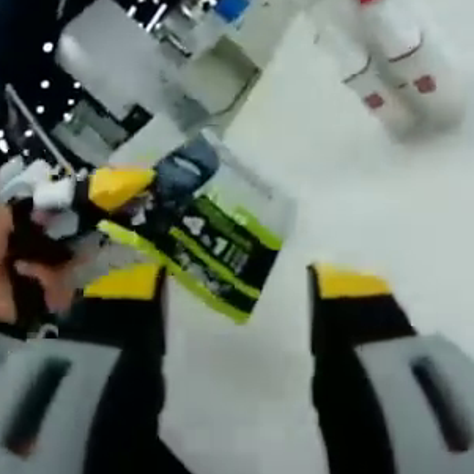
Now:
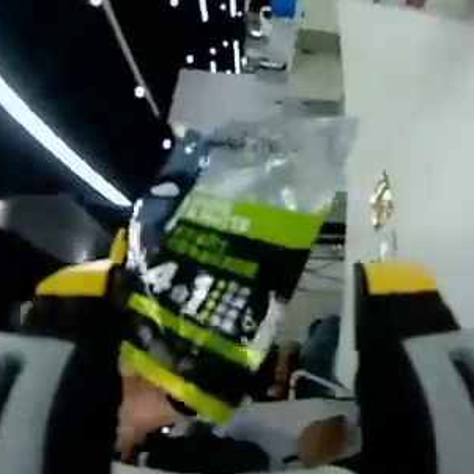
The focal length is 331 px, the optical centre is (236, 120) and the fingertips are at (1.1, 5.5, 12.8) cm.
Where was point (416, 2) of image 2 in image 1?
[372, 102]
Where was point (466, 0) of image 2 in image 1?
[410, 126]
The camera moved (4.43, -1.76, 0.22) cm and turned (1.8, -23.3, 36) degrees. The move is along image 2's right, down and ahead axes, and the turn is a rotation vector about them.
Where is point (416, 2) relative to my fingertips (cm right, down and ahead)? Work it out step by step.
In image 1: (372, 102)
Lens distortion: too large to triangulate
Depth ≈ 19.9 cm
Right of the camera ≈ 12.8 cm
Down from the camera ≈ -8.4 cm
From the fingertips = (right, down, depth) - fingertips = (12.8, -8.4, 19.9) - (1.1, 5.5, 12.8) = (11.7, -13.9, 7.1) cm
Would the fingertips close on that exact spot? no
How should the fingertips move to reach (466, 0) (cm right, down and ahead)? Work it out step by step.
In image 1: (410, 126)
Lens distortion: too large to triangulate
Depth ≈ 19.1 cm
Right of the camera ≈ 17.2 cm
Down from the camera ≈ -9.0 cm
From the fingertips = (right, down, depth) - fingertips = (17.2, -9.0, 19.1) - (1.1, 5.5, 12.8) = (16.1, -14.5, 6.3) cm
Would the fingertips close on that exact spot? no
